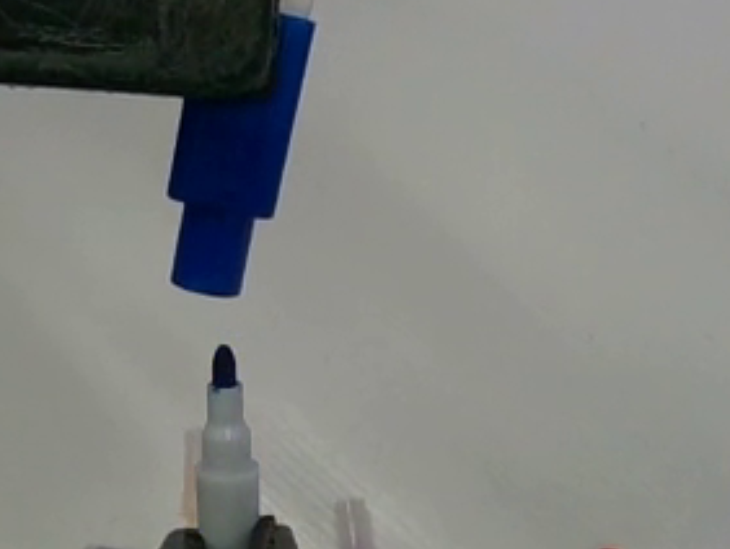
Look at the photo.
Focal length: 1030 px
From the camera's viewpoint, is the surface at (128, 288) closer in than the blue cap at (231, 151)? (yes/no) Answer: no
From this vantage point, how far off is the pen at (229, 467)? Reply in plain English. Answer: The pen at (229, 467) has a depth from the camera of 13.4 centimetres.
Camera-to-surface at (454, 169) range? Reply in plain English. Answer: The surface at (454, 169) appears at a camera distance of 49.3 centimetres.
